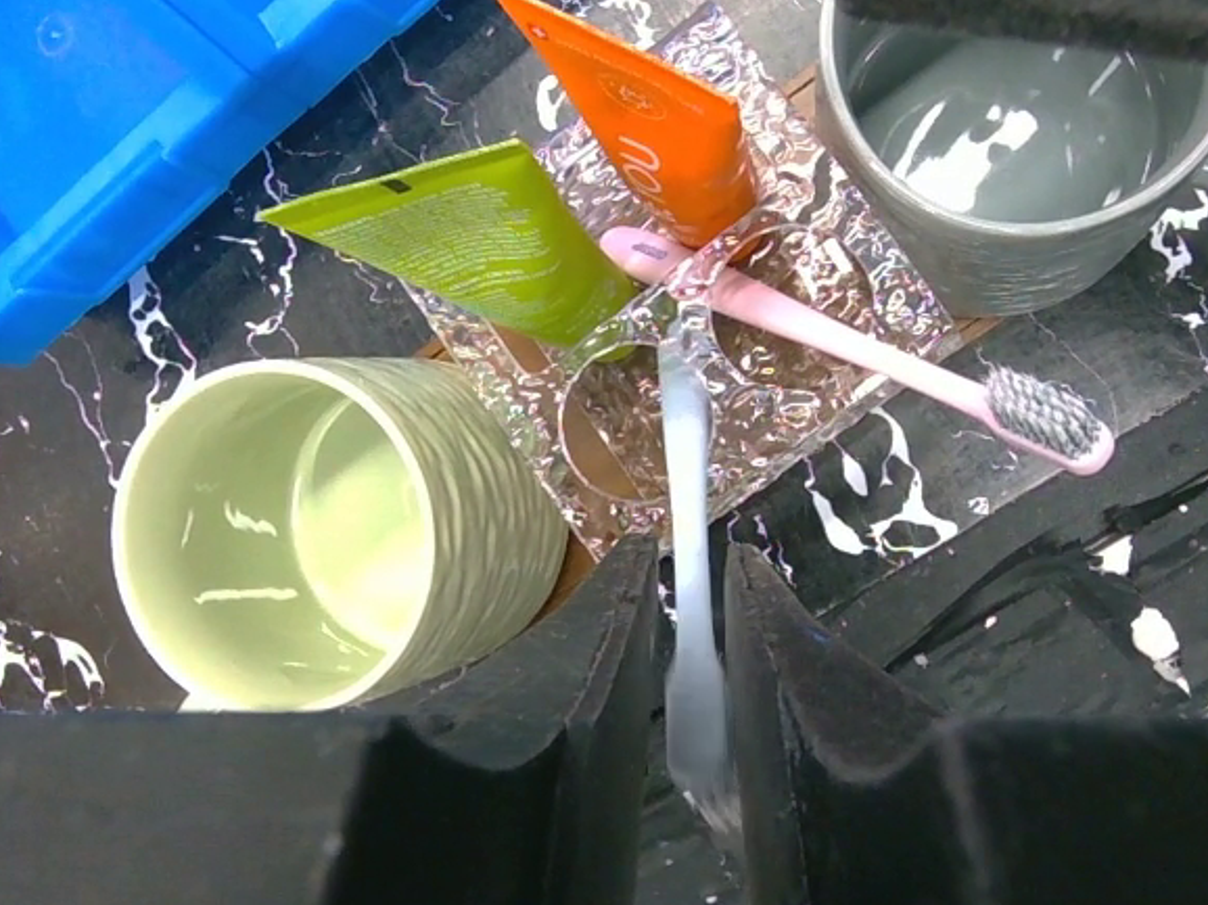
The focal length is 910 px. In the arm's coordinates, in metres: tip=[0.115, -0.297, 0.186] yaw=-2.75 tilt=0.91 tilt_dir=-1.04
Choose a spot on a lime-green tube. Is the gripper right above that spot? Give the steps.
Lime-green tube: at (460, 222)
Going straight down, the gripper lands at: (777, 517)
Gap right in the image ≈ -0.043 m
Gap up in the image ≈ 0.061 m
Image right, in the arm's axes = (cos(yaw), sin(yaw)) = (cos(-2.75), sin(-2.75)) = (-0.924, -0.382)
Image up, in the arm's axes = (-sin(yaw), cos(yaw)) = (0.382, -0.924)
Move = gap right × image right + gap up × image up = -0.043 × (-0.924, -0.382) + 0.061 × (0.382, -0.924) = (0.063, -0.040) m
New position = tip + move = (0.115, -0.297) + (0.063, -0.040) = (0.178, -0.337) m
Distance to move = √(0.063² + (-0.040)²) = 0.075 m
Lined up (within 0.02 m)? 0.075 ≥ 0.02, so no
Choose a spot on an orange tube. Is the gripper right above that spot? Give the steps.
Orange tube: at (663, 122)
Going straight down, the gripper lands at: (777, 517)
Gap right in the image ≈ -0.005 m
Gap up in the image ≈ 0.075 m
Image right, in the arm's axes = (cos(yaw), sin(yaw)) = (cos(-2.75), sin(-2.75)) = (-0.924, -0.382)
Image up, in the arm's axes = (-sin(yaw), cos(yaw)) = (0.382, -0.924)
Move = gap right × image right + gap up × image up = -0.005 × (-0.924, -0.382) + 0.075 × (0.382, -0.924) = (0.033, -0.067) m
New position = tip + move = (0.115, -0.297) + (0.033, -0.067) = (0.148, -0.364) m
Distance to move = √(0.033² + (-0.067)²) = 0.075 m
Lined up (within 0.02 m)? 0.075 ≥ 0.02, so no
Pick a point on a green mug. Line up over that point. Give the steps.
Green mug: at (343, 531)
Going straight down, the gripper lands at: (777, 517)
Gap right in the image ≈ -0.144 m
Gap up in the image ≈ -0.005 m
Image right, in the arm's axes = (cos(yaw), sin(yaw)) = (cos(-2.75), sin(-2.75)) = (-0.924, -0.382)
Image up, in the arm's axes = (-sin(yaw), cos(yaw)) = (0.382, -0.924)
Move = gap right × image right + gap up × image up = -0.144 × (-0.924, -0.382) + (-0.005) × (0.382, -0.924) = (0.131, 0.060) m
New position = tip + move = (0.115, -0.297) + (0.131, 0.060) = (0.246, -0.237) m
Distance to move = √(0.131² + 0.060²) = 0.144 m
Lined up to begin with (within 0.02 m)? 0.144 ≥ 0.02, so no
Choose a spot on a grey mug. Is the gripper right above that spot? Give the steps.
Grey mug: at (1002, 268)
Going straight down, the gripper lands at: (777, 517)
Gap right in the image ≈ 0.061 m
Gap up in the image ≈ 0.062 m
Image right, in the arm's axes = (cos(yaw), sin(yaw)) = (cos(-2.75), sin(-2.75)) = (-0.924, -0.382)
Image up, in the arm's axes = (-sin(yaw), cos(yaw)) = (0.382, -0.924)
Move = gap right × image right + gap up × image up = 0.061 × (-0.924, -0.382) + 0.062 × (0.382, -0.924) = (-0.033, -0.081) m
New position = tip + move = (0.115, -0.297) + (-0.033, -0.081) = (0.082, -0.378) m
Distance to move = √((-0.033)² + (-0.081)²) = 0.087 m
Lined up (within 0.02 m)? 0.087 ≥ 0.02, so no
